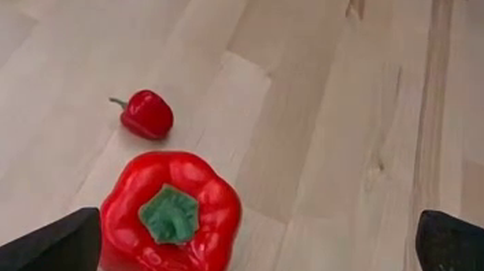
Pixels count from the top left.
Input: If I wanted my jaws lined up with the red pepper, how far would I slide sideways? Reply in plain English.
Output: About 1.1 inches to the left.
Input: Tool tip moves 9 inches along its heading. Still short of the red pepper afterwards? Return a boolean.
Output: false
